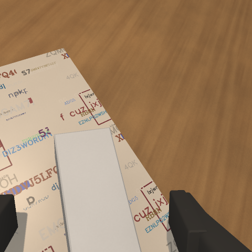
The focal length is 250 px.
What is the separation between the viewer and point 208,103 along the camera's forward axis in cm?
21.3

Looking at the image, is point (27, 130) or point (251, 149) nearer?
point (27, 130)

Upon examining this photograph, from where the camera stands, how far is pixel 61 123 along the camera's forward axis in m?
0.161

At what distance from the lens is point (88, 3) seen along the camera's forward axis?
23.9 cm

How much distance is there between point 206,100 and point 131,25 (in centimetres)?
10.1

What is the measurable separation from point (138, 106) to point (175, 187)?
66 mm

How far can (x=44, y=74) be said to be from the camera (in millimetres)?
176

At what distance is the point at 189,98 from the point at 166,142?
0.049 metres

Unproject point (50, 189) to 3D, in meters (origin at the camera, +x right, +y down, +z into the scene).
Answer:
(-0.043, 0.036, 0.140)

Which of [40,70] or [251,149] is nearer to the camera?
[40,70]

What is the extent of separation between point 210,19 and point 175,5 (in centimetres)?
4.1

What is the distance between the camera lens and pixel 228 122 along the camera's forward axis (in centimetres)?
20.8

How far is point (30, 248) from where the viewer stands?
12.4 centimetres

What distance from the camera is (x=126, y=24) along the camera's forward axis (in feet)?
0.779

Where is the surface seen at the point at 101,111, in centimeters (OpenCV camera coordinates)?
(-1.7, -1.0, 17.3)

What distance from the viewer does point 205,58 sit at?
9.43 inches

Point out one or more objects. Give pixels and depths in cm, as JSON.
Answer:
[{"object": "book", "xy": [21, 151], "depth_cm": 14.6}, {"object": "block", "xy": [93, 193], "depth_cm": 11.3}]
